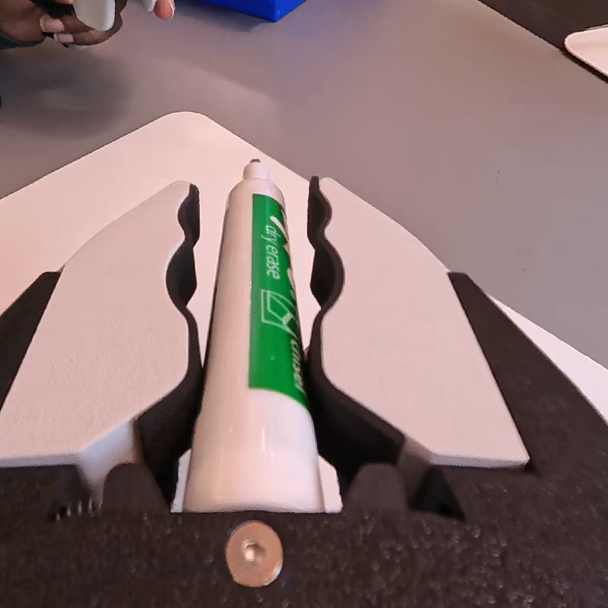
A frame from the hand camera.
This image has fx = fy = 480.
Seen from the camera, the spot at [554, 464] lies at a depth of 7.0 centimetres.
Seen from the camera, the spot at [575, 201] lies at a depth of 27.8 centimetres.
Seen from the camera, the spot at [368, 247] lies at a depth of 10.2 centimetres.
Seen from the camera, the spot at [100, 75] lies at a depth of 32.4 centimetres.
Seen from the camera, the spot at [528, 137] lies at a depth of 31.1 centimetres.
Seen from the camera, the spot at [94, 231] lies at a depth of 23.9 centimetres.
